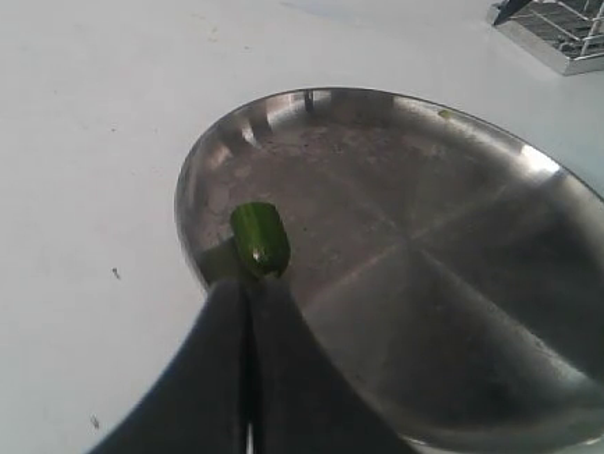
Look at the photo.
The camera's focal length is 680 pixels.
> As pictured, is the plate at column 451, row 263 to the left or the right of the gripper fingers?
Right.
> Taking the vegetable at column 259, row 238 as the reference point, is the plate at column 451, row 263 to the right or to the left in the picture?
Right.
